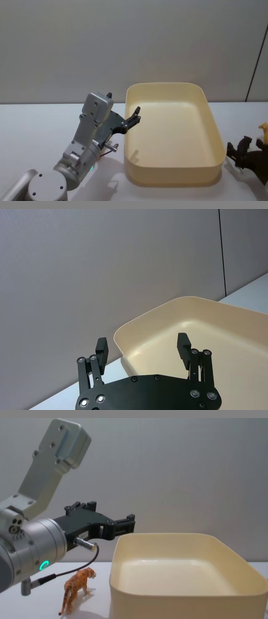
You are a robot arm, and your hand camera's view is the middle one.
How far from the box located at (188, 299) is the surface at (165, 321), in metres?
About 0.088 metres
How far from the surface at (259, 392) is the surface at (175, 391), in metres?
About 0.243 metres
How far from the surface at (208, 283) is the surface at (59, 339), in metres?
About 0.447 metres
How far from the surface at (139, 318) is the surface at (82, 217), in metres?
About 0.258 metres
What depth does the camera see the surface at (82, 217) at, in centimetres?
About 31.2 centimetres
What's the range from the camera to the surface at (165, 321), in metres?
About 0.460 metres
